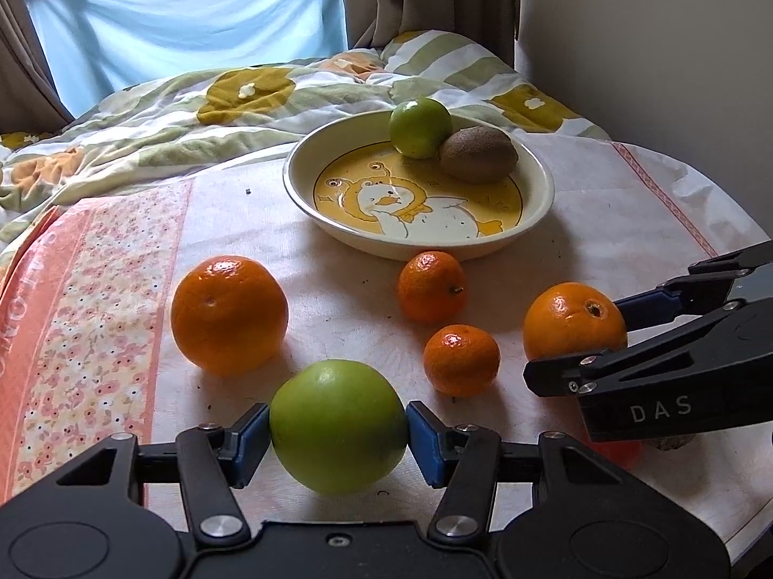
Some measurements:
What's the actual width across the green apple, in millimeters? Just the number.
47

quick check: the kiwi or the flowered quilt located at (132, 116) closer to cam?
kiwi

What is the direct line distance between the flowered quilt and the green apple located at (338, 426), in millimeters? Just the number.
1200

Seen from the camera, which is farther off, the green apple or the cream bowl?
cream bowl

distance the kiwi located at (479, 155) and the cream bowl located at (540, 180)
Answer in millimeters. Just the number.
50

